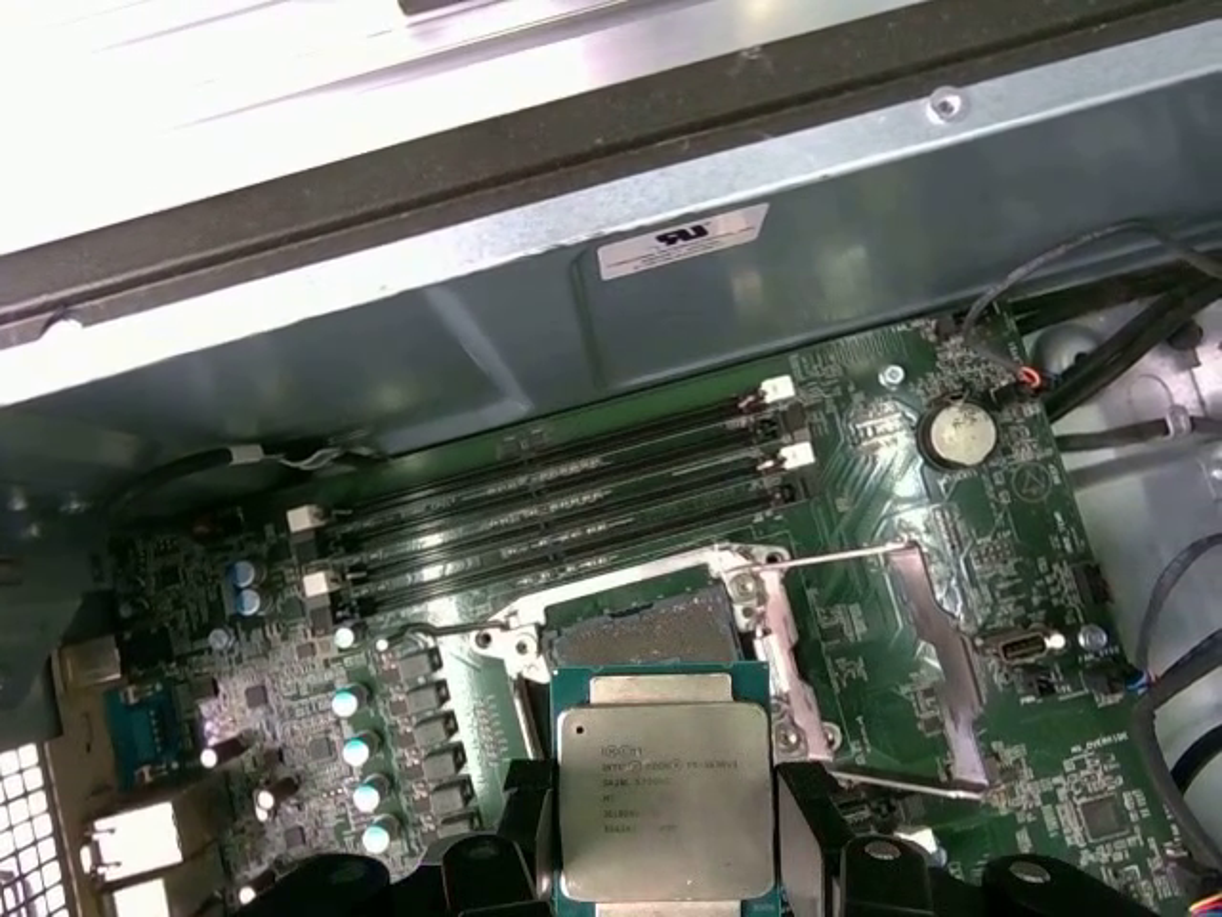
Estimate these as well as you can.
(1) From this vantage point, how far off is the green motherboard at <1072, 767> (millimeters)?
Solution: 227mm.
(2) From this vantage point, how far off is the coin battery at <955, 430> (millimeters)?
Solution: 233mm.
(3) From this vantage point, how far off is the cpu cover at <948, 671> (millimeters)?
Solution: 231mm.
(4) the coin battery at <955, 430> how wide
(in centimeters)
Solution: 2.4cm.
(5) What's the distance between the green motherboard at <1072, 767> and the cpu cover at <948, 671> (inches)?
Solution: 1.8in.
